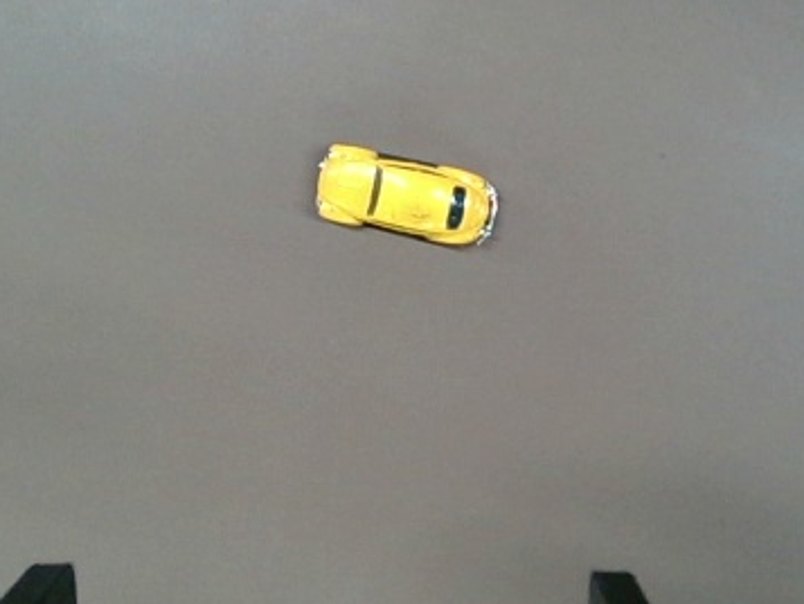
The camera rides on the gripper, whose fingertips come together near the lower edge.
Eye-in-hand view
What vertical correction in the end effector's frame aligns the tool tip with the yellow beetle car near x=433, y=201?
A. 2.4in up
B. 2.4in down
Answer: A. 2.4in up
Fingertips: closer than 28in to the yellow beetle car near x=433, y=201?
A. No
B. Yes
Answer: B. Yes
